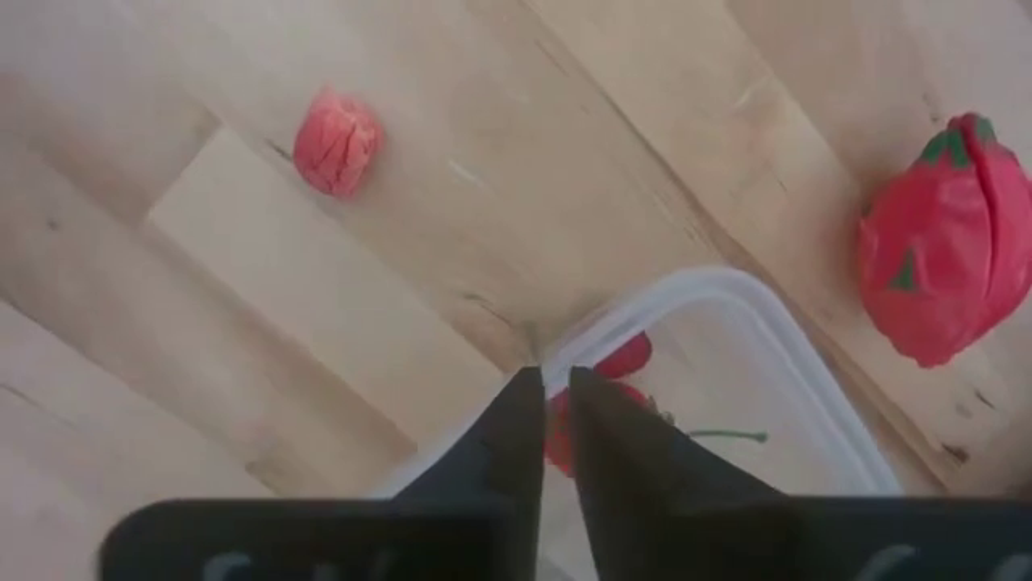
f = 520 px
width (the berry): 0.9 in.
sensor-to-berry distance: 5.9 in.
